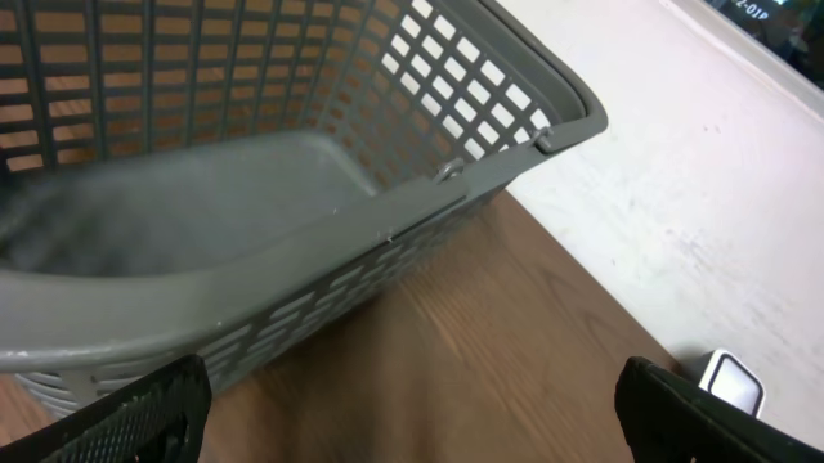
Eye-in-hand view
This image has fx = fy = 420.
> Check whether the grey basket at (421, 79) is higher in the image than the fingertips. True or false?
True
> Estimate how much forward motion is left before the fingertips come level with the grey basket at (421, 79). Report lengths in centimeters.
Approximately 40.0 centimeters
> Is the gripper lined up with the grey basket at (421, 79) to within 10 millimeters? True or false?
False
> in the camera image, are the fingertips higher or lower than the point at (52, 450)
Higher
